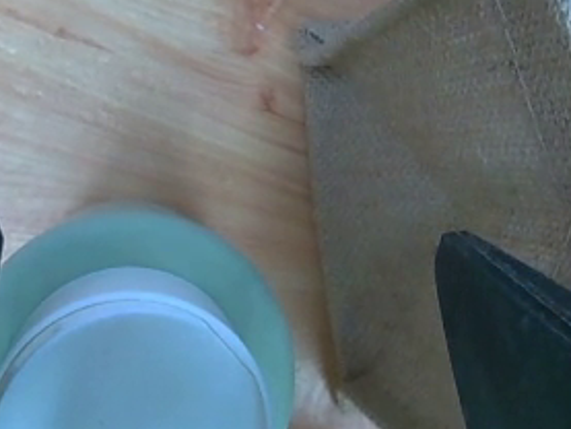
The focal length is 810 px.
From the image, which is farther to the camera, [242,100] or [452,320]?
[242,100]

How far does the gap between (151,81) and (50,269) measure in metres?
0.14

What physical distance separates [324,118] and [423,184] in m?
0.07

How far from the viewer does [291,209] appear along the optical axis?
292 mm

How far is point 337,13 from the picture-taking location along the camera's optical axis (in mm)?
292

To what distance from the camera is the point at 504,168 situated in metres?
0.18

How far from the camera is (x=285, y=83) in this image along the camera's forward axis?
0.29 metres

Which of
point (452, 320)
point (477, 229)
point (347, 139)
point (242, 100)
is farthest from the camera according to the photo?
point (242, 100)

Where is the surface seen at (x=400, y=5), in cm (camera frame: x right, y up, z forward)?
(2.7, 4.9, 18.8)

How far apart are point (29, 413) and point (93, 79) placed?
0.17 m

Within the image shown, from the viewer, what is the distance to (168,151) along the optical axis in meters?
0.28

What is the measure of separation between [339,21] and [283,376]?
161mm

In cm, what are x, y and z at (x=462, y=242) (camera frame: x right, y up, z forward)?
(3.0, -0.4, 14.1)

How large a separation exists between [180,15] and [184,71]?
20mm

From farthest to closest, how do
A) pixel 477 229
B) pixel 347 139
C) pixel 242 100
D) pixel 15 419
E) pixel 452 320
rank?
pixel 242 100 → pixel 347 139 → pixel 477 229 → pixel 452 320 → pixel 15 419

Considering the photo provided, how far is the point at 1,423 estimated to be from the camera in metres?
0.12

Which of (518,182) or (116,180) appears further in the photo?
(116,180)

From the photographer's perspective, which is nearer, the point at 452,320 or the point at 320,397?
the point at 452,320

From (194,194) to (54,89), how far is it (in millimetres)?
61

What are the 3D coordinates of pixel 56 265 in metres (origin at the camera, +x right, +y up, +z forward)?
(-0.045, -0.010, 0.157)

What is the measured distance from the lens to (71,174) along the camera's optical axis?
10.85 inches

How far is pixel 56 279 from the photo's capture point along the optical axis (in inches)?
6.10

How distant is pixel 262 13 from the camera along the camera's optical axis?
0.940 ft
